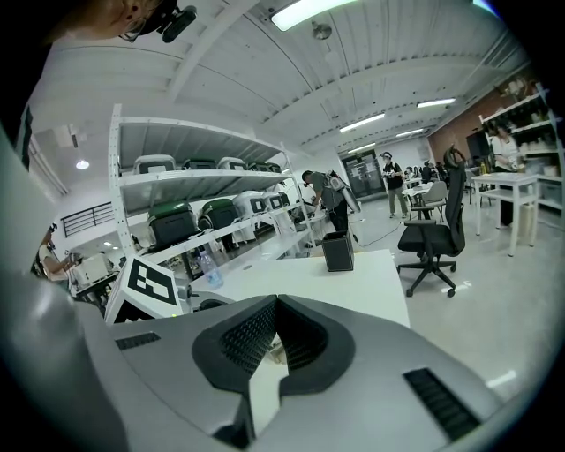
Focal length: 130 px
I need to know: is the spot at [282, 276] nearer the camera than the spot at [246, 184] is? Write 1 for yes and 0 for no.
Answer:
1
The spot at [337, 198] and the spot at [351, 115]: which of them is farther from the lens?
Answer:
spot at [351, 115]
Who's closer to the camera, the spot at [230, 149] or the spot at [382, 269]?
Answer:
spot at [382, 269]
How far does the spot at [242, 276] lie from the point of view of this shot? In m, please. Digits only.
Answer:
0.65
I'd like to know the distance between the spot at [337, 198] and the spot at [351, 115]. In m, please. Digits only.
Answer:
2.65
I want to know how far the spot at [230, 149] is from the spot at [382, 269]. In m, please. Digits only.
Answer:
1.62
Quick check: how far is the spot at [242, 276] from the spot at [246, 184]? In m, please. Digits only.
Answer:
1.12
